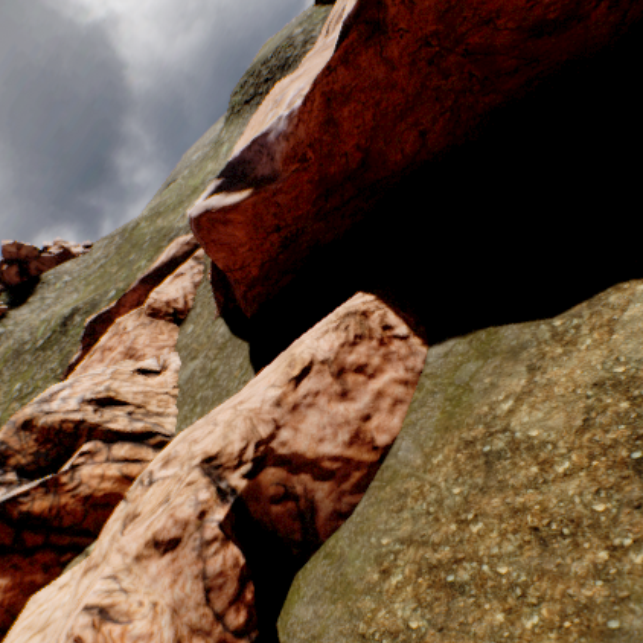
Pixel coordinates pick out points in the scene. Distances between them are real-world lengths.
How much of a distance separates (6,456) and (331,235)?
59.2ft

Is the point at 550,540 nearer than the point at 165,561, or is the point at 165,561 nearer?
the point at 550,540

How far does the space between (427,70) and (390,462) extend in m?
13.3

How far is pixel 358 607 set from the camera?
10.2 m

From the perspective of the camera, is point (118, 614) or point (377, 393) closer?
point (118, 614)

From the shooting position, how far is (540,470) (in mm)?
9608

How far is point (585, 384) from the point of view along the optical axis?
33.3 feet

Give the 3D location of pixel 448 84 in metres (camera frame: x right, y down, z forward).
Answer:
(4.50, -8.15, 18.25)

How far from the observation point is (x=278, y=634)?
1095 centimetres

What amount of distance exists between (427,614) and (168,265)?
35.0m

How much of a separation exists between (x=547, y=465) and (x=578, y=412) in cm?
131

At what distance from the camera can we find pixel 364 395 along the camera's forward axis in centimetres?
1392

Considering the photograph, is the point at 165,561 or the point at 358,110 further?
the point at 358,110

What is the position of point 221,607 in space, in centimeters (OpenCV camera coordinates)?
(-240, 686, 1095)

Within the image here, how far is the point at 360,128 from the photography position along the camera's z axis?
18.9 m

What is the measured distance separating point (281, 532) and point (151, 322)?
78.7 ft

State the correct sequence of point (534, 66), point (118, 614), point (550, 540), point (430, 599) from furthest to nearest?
point (534, 66) > point (118, 614) > point (430, 599) > point (550, 540)

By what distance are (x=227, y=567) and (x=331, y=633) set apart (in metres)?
2.98

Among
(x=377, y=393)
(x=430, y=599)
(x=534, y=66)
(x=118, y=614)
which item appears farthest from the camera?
(x=534, y=66)

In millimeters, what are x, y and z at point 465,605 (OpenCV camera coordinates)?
(2799, 5530, 8737)

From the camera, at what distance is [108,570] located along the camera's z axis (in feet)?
39.3

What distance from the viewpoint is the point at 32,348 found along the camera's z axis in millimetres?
56446

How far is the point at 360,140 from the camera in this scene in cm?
1924
